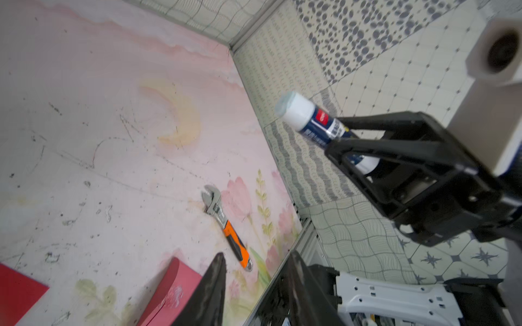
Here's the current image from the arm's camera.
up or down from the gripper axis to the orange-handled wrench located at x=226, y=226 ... down
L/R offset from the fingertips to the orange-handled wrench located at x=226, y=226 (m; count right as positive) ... -0.07
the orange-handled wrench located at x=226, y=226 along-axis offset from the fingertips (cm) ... 23
